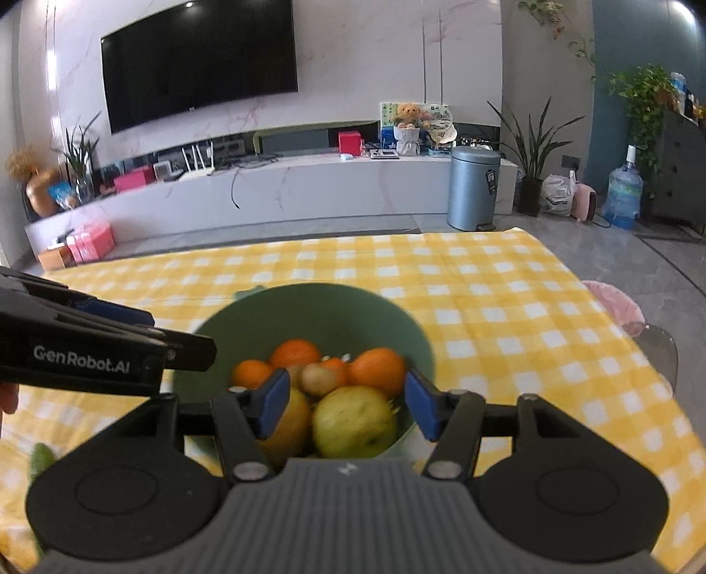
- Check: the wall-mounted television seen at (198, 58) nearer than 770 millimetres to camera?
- Nope.
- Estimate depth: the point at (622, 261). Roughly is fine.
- 1307 millimetres.
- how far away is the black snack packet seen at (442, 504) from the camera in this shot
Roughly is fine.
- Not in this picture.
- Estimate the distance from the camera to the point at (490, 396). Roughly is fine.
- 282 millimetres.
